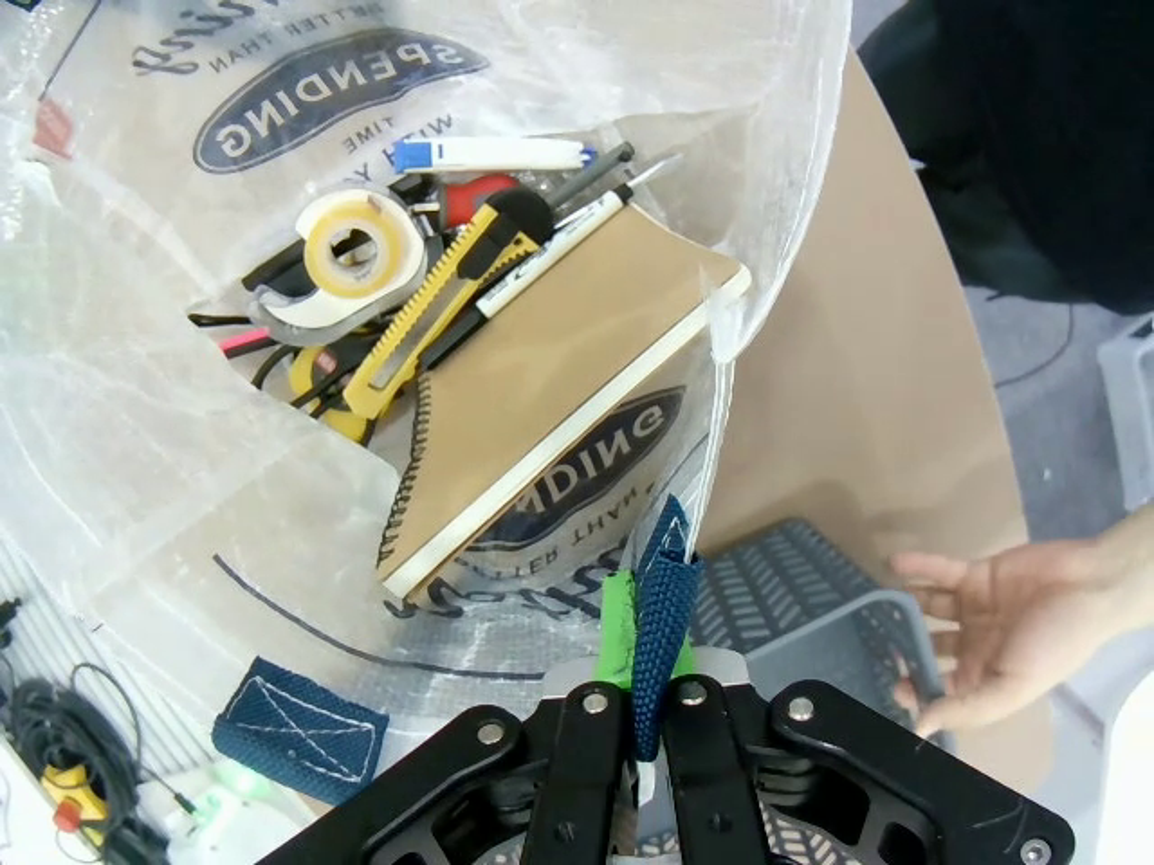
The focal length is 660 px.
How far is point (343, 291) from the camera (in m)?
0.21
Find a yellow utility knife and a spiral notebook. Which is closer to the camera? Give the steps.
Yellow utility knife: pixel (511, 226), depth ≈ 20.9 cm
Spiral notebook: pixel (523, 391), depth ≈ 16.7 cm
Comparison: 16.7 < 20.9
Closer: spiral notebook
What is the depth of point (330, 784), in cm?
10.6
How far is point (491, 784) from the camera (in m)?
0.09
